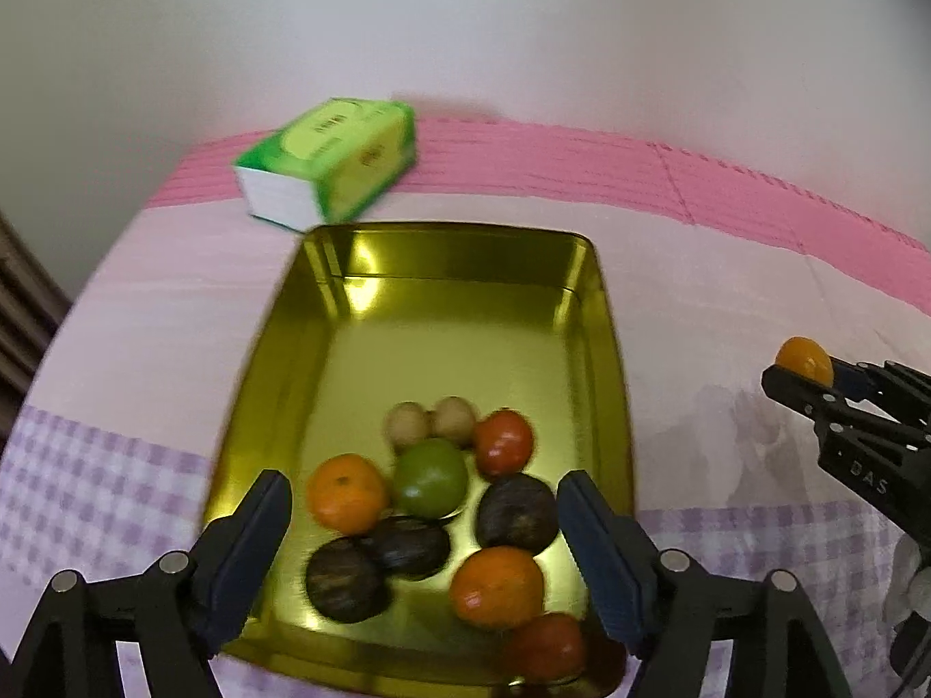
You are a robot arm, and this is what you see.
Which object, the green fruit located at x=430, y=478 or the green tissue pack, has the smaller real-world dimensions?
Answer: the green fruit
To reach the green tissue pack, does the gold-lined tin located at x=598, y=338 need to go left or right, judging by the image?
Answer: left
Compared with the gold-lined tin located at x=598, y=338, is the green fruit located at x=430, y=478 on the right or the left in the picture?
Answer: left
